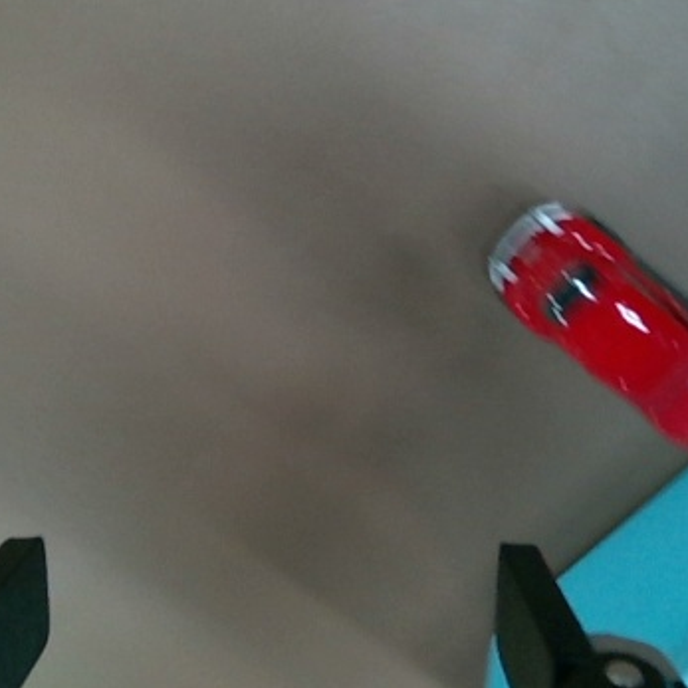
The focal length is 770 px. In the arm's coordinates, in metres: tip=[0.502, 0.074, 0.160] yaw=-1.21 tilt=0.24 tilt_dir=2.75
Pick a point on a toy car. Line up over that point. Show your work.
Toy car: pixel (566, 274)
Spot straight below the gripper: (365, 314)
Offset right in the image ≈ 0.076 m
Offset up in the image ≈ 0.025 m
Image right, in the arm's axes = (cos(yaw), sin(yaw)) = (cos(-1.21), sin(-1.21)) = (0.353, -0.936)
Image up, in the arm's axes = (-sin(yaw), cos(yaw)) = (0.936, 0.353)
Move = offset right × image right + offset up × image up = 0.076 × (0.353, -0.936) + 0.025 × (0.936, 0.353) = (0.050, -0.062) m
Target = tip + move = (0.502, 0.074) + (0.050, -0.062) = (0.552, 0.012) m
Length of the move = √(0.050² + (-0.062)²) = 0.080 m
Already lined up (within 0.02 m)? 0.080 ≥ 0.02, so no
